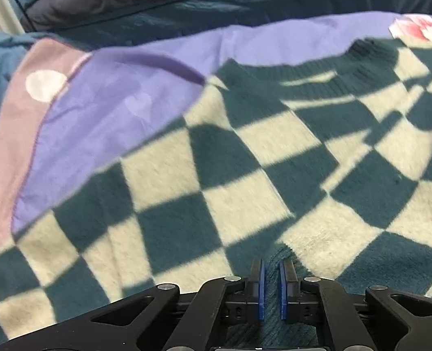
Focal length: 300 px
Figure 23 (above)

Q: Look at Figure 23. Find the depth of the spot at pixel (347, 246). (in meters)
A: 0.162
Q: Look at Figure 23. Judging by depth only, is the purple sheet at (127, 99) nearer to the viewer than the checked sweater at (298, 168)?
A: nope
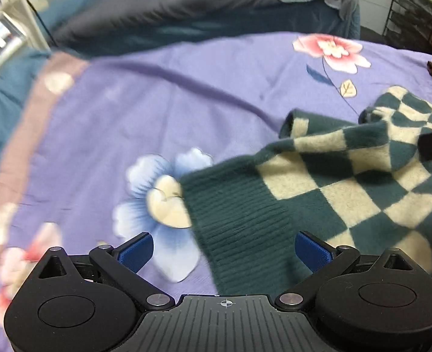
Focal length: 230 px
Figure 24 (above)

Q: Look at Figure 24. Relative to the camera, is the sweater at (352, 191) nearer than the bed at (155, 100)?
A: yep
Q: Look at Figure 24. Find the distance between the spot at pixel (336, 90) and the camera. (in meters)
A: 0.276
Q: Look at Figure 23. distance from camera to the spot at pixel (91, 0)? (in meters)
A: 0.822
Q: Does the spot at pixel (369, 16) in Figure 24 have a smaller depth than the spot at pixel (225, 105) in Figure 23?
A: nope
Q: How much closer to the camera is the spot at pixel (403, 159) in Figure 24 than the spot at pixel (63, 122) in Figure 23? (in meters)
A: 0.148
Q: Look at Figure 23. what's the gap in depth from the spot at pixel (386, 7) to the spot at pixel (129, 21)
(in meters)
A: 0.223
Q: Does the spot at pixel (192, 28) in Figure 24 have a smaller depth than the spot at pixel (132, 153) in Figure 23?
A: nope
